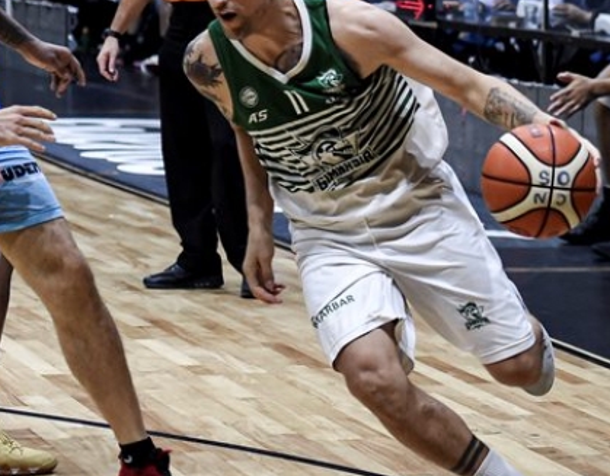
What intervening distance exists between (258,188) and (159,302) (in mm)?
2872

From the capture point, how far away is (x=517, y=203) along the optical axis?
14.4 ft

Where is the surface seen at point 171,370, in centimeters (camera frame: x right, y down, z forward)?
(-41, 41, 625)

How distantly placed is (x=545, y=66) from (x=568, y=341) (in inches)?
153

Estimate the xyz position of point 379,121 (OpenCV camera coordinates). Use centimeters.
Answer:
(16, -25, 443)

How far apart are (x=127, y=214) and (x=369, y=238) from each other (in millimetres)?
5182

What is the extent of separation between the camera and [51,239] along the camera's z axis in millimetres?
4601

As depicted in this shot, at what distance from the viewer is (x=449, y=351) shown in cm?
668

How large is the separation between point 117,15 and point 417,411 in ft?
12.1

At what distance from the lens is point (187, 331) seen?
22.6 ft

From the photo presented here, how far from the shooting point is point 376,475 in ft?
16.7

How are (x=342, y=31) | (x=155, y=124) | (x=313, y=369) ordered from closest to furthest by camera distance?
(x=342, y=31) < (x=313, y=369) < (x=155, y=124)

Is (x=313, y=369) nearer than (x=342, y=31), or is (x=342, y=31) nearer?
(x=342, y=31)

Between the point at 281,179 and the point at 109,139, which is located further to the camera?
the point at 109,139

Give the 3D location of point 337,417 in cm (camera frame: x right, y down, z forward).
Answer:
(9, 50, 570)

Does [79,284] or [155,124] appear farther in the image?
[155,124]

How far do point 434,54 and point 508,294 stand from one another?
57 cm

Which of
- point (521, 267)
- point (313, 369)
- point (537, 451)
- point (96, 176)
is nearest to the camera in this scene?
point (537, 451)

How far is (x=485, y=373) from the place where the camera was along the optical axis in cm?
635

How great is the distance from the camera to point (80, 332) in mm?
4583

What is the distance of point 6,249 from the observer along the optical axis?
15.3 ft

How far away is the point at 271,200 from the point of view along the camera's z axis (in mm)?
4653

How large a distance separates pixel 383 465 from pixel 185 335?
5.73ft
